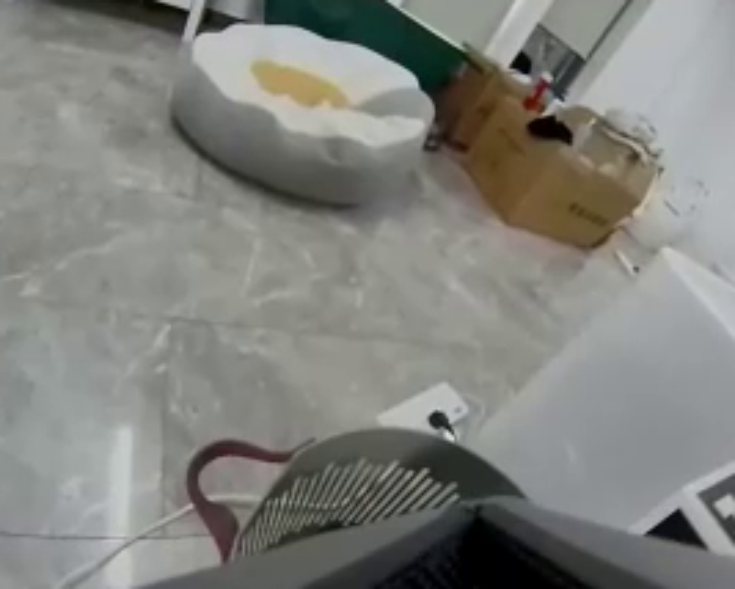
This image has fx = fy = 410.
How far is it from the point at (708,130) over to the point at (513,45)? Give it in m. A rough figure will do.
2.3
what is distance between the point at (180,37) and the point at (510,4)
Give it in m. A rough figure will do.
2.2
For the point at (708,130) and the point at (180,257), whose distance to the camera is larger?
point at (708,130)
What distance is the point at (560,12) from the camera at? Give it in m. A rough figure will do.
2.5
